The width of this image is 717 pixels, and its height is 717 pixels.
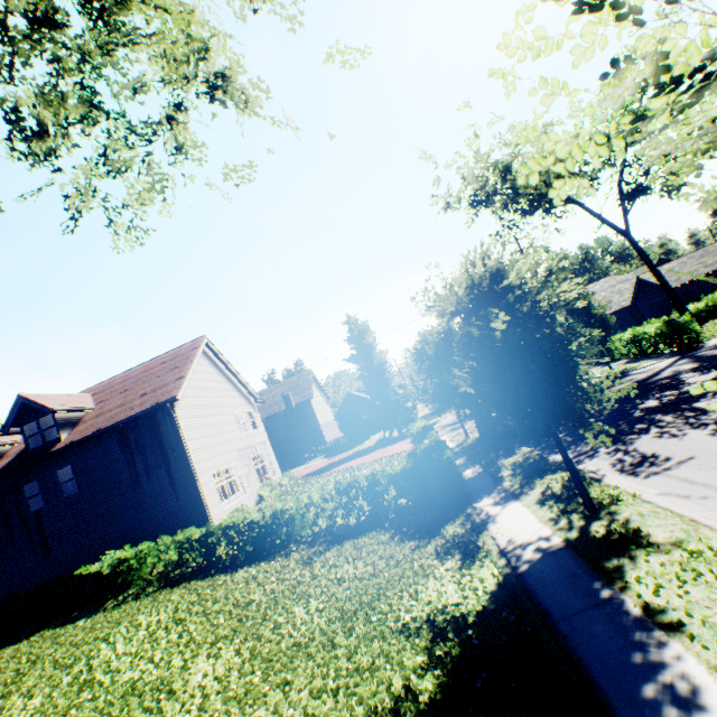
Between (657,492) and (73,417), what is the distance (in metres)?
25.5

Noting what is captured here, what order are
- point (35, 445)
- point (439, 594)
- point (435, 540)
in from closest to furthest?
point (439, 594), point (435, 540), point (35, 445)

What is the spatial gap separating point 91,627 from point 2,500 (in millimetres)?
12859

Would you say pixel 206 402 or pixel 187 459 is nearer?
pixel 187 459

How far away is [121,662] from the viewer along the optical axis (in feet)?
26.5

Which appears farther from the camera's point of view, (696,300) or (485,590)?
(696,300)

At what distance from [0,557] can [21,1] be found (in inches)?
968

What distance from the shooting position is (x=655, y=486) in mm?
7973

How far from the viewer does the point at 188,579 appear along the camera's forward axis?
12391 mm

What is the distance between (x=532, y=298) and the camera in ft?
24.1

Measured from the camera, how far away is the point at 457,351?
27.6ft

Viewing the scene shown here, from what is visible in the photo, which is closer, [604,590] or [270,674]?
[604,590]

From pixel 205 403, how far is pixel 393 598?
16.9 m

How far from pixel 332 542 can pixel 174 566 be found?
7.04 m

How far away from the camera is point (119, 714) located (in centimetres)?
624

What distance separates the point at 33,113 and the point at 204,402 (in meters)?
17.2

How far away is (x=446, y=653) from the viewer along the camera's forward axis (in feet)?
17.8

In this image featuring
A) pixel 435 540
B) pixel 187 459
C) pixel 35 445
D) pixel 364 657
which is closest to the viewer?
pixel 364 657

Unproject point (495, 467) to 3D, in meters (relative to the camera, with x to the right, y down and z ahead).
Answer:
(5.31, 4.23, 13.88)

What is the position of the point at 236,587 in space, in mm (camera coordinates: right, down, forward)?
(-3510, 6615, 10352)

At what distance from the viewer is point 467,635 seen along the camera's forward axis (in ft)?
18.6

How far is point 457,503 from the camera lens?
11.4m

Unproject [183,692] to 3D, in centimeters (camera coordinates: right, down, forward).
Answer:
(-312, 595, 638)
